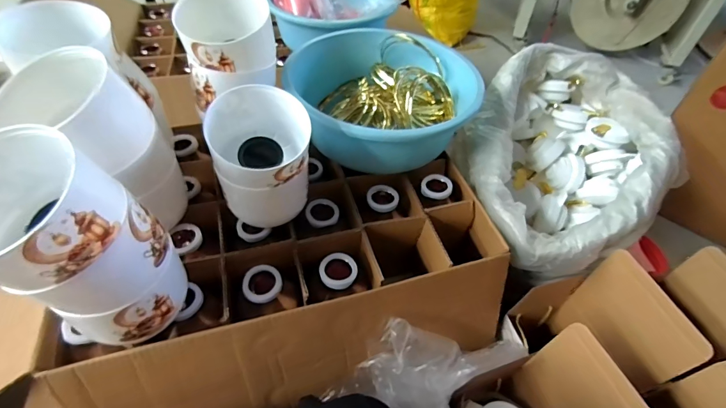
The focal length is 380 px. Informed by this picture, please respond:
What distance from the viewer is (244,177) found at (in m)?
0.55

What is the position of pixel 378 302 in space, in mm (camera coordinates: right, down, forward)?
(22, 148, 574)

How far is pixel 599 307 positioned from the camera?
0.70m

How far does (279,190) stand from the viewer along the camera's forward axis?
587 mm

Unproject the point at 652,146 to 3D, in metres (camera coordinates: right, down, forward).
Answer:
(0.538, -0.107, 0.723)

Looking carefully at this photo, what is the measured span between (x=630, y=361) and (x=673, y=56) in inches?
77.64

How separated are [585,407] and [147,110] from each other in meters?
0.73

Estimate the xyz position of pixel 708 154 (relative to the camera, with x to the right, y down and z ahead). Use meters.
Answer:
(1.123, -0.160, 1.265)

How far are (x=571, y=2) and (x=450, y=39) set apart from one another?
619 mm

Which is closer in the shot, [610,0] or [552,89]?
[552,89]

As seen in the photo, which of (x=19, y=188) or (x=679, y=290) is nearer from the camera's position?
(x=19, y=188)

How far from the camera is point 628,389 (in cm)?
48.7

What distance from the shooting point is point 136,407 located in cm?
53.4

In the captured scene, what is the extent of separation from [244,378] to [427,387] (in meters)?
0.28

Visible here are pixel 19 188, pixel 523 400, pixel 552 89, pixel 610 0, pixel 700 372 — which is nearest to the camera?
pixel 19 188

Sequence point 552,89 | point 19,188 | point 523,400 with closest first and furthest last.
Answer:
point 19,188, point 523,400, point 552,89

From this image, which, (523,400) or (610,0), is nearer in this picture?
(523,400)

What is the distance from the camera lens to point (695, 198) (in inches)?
55.25

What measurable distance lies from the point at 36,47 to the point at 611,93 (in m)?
1.07

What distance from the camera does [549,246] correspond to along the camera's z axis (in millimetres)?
653

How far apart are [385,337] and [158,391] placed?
0.33 m

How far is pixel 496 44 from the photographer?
2212 millimetres

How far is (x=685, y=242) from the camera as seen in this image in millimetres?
1279
